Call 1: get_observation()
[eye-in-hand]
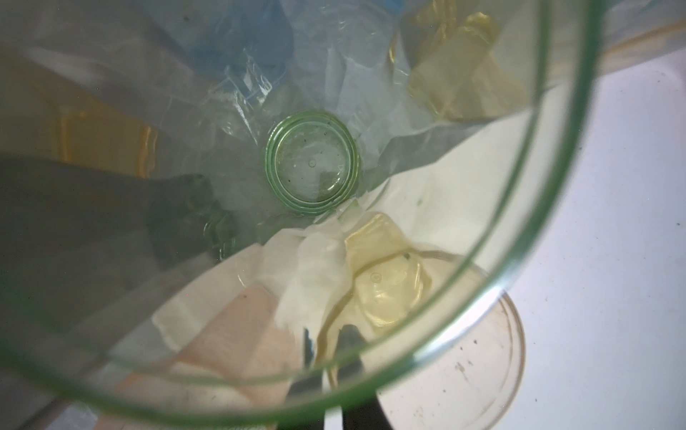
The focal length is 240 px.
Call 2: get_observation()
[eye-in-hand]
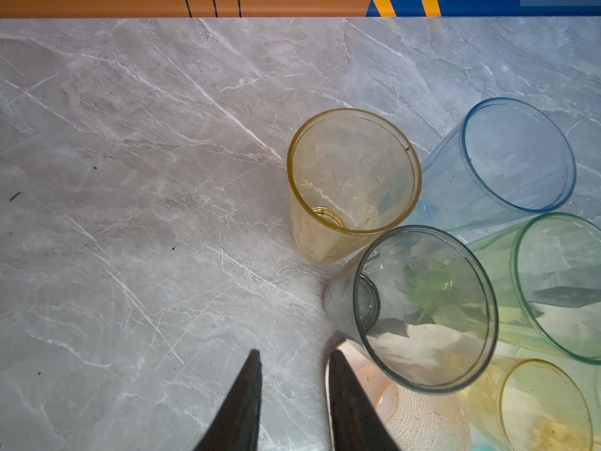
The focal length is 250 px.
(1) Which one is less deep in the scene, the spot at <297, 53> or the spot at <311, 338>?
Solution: spot at <311, 338>
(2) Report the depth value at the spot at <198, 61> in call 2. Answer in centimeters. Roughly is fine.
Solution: 33
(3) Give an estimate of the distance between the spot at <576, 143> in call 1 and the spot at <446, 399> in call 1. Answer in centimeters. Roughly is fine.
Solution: 19
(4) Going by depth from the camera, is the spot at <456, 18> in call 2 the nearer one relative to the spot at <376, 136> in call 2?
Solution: No
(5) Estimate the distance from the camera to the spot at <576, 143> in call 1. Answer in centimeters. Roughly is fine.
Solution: 16
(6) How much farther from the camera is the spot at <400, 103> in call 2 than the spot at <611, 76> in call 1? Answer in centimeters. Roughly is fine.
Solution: 20
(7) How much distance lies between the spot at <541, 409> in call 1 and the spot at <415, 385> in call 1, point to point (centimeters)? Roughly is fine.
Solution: 10
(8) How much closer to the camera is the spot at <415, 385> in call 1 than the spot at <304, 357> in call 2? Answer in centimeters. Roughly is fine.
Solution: 8
